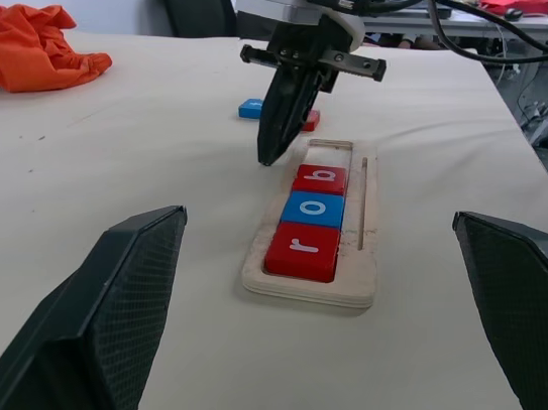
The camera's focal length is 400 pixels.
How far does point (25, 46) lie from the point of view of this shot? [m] 0.423 m
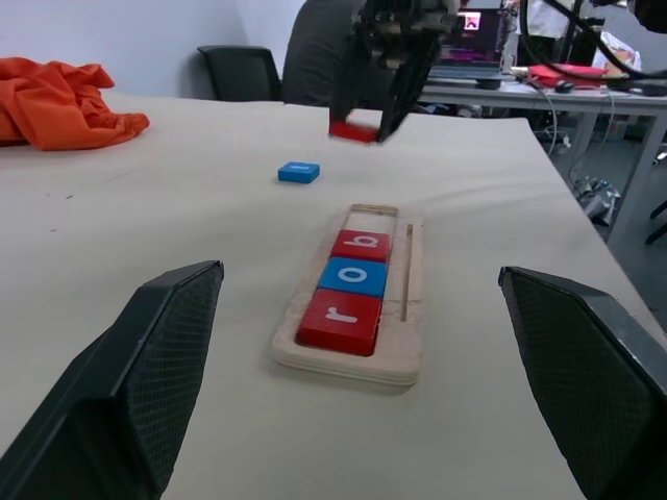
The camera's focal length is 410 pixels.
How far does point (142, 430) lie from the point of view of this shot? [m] 0.061 m
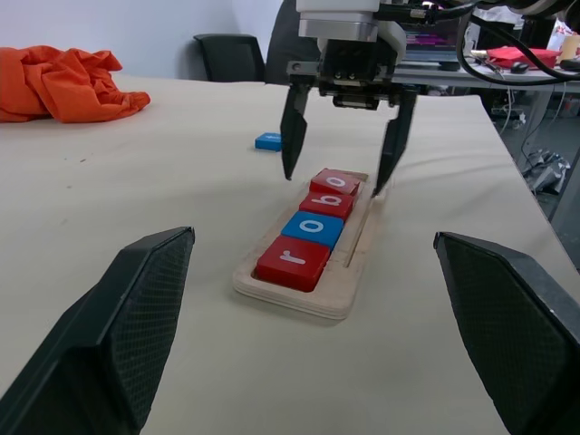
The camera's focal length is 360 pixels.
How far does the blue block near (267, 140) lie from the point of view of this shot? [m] 0.325 m
